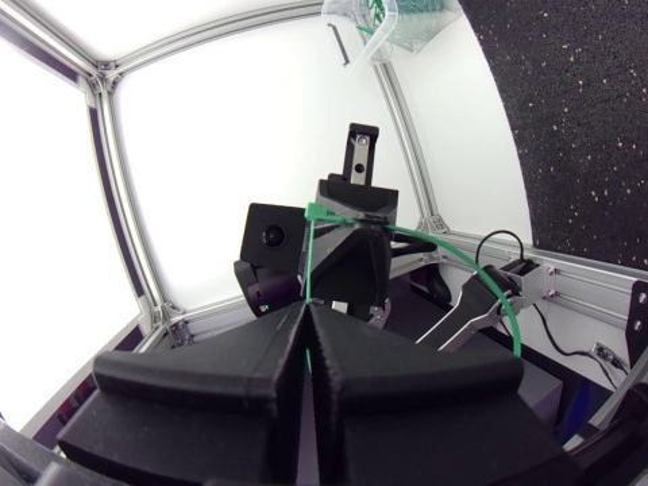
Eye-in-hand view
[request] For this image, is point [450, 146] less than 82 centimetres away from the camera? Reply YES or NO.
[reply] YES
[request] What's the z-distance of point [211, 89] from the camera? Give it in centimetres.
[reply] About 66.8 centimetres.
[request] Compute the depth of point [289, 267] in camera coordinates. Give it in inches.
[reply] Depth: 8.2 inches.
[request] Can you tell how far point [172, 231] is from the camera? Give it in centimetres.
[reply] Around 70.2 centimetres.
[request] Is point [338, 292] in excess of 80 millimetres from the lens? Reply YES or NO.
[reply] YES
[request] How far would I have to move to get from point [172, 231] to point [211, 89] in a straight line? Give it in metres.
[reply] Approximately 0.374 metres.
